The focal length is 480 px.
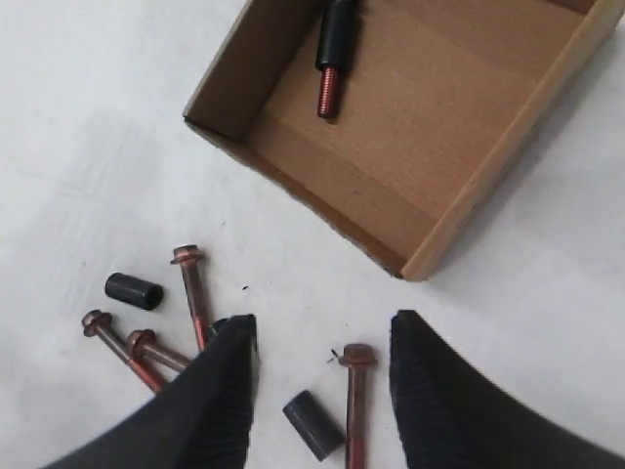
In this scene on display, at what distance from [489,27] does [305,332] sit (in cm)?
19.3

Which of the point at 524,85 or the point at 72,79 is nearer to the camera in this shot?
the point at 524,85

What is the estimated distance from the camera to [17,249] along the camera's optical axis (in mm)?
371

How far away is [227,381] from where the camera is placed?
0.085 metres

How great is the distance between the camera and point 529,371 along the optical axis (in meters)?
0.235

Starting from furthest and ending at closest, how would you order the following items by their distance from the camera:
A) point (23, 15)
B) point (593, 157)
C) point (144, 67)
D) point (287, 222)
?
1. point (23, 15)
2. point (144, 67)
3. point (287, 222)
4. point (593, 157)

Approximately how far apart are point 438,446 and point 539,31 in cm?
22.5

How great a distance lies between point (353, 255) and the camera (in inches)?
10.67

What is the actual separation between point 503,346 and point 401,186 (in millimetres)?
96

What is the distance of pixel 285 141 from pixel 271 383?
5.71 inches

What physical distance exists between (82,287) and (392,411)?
231 millimetres

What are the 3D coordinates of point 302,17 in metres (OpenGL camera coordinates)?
(-0.008, 0.113, -0.275)

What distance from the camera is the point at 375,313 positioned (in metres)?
0.264

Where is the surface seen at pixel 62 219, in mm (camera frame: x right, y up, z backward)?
(-188, -4, -356)

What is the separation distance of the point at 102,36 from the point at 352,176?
22.6 centimetres

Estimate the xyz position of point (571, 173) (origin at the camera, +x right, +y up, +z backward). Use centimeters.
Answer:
(12.3, 2.0, -23.3)

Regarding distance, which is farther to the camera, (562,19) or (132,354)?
(132,354)

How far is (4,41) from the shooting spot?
1.307 feet

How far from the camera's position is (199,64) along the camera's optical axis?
0.320 m

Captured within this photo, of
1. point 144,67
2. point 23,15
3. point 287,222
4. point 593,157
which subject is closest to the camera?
point 593,157

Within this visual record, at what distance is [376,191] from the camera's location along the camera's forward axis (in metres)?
0.267

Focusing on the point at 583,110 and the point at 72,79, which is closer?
the point at 583,110

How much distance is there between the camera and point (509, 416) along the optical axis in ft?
0.234
